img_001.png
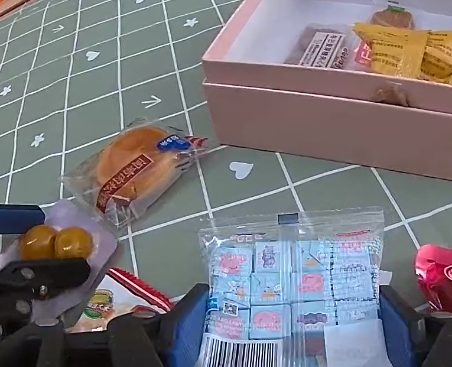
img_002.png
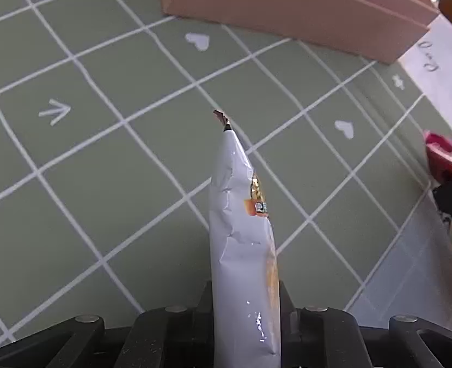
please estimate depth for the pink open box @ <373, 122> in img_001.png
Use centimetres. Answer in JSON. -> {"answer_cm": 23}
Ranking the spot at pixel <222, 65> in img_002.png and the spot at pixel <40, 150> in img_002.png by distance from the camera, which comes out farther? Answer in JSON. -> {"answer": "spot at pixel <222, 65> in img_002.png"}
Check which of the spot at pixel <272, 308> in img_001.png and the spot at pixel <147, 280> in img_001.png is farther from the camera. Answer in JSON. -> {"answer": "spot at pixel <147, 280> in img_001.png"}
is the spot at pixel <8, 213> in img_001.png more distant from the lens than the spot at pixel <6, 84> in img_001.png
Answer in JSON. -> {"answer": false}
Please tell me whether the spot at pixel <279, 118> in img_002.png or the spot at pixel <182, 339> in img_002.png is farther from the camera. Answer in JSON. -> {"answer": "spot at pixel <279, 118> in img_002.png"}
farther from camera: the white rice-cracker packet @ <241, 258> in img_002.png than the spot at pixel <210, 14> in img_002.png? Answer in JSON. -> {"answer": false}
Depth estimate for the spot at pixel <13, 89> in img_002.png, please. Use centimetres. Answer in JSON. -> {"answer_cm": 18}
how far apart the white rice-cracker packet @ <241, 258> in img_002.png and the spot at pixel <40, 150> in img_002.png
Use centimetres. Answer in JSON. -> {"answer_cm": 12}
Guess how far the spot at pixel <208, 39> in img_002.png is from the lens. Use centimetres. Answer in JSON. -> {"answer_cm": 24}
